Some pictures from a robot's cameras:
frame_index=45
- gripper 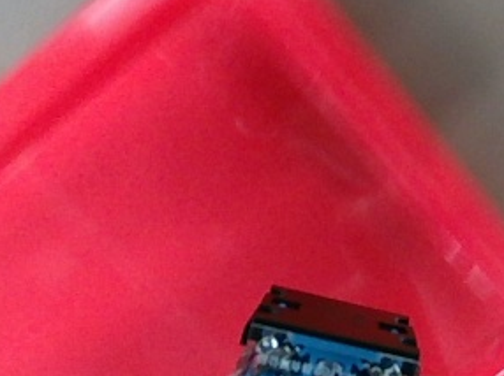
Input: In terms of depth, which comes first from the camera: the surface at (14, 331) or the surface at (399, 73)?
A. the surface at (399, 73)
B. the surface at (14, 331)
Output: A.
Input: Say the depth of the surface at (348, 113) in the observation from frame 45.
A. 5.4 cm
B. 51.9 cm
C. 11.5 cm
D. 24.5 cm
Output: D.
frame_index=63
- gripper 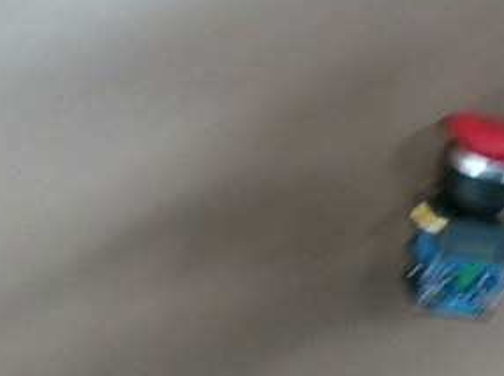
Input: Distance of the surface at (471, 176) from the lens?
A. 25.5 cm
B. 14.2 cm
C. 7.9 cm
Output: A.
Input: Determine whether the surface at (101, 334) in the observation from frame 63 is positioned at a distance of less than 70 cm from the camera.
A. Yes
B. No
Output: A.
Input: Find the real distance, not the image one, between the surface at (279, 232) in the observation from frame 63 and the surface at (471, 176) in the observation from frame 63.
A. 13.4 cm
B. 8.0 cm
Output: B.
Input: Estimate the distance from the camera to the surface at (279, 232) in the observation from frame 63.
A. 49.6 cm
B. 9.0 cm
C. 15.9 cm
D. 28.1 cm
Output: D.
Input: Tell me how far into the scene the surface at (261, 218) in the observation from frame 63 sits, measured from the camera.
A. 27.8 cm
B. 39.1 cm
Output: A.
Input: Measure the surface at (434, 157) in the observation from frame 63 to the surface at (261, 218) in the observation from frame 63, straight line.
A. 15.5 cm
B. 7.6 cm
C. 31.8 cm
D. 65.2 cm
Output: B.
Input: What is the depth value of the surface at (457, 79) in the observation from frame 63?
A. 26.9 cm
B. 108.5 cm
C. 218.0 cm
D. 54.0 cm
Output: A.
